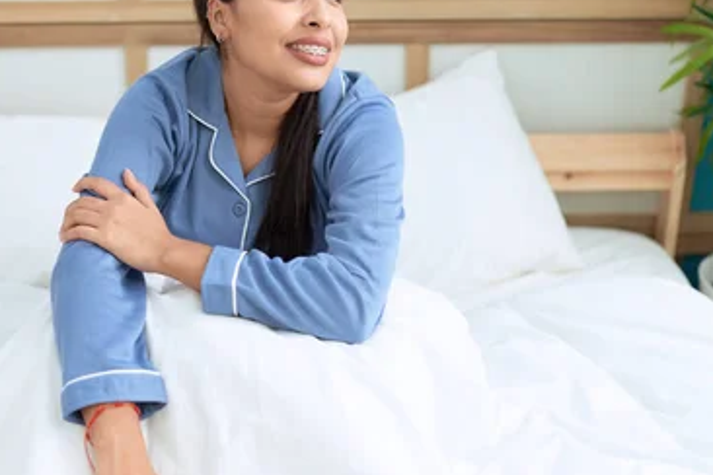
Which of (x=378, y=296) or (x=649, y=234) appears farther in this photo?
(x=649, y=234)

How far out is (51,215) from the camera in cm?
197

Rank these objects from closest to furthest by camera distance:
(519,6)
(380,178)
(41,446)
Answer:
1. (41,446)
2. (380,178)
3. (519,6)

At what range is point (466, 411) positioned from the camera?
1.30m

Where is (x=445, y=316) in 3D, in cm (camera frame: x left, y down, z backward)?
(-12, 10, -136)

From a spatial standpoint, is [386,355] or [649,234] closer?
[386,355]

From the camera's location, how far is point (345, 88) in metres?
1.48

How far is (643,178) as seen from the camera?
2307 millimetres

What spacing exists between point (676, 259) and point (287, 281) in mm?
1507

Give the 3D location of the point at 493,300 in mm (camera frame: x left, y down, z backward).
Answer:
(-253, 117, -1934)

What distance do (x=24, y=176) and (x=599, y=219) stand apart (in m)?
1.30

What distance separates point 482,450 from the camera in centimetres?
132

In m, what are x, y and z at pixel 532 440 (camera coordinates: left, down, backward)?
(-0.23, 0.26, -1.35)

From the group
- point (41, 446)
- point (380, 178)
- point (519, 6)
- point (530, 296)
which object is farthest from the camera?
point (519, 6)

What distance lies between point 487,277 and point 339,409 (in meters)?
0.90

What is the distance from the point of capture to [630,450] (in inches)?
53.2

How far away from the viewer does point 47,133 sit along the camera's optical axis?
2089 millimetres

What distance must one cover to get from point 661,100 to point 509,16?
15.8 inches

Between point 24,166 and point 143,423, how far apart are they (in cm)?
100

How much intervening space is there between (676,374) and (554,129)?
0.94m

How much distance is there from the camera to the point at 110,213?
1294 mm

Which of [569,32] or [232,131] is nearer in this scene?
[232,131]

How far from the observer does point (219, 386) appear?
1.15 metres
